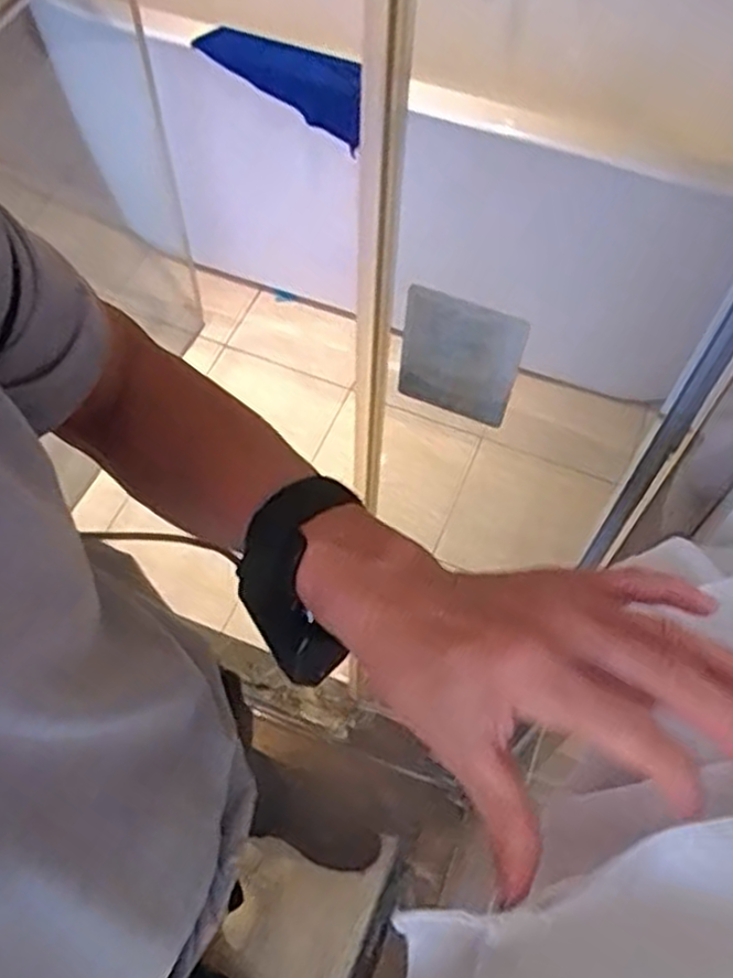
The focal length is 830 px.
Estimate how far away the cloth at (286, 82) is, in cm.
122.4
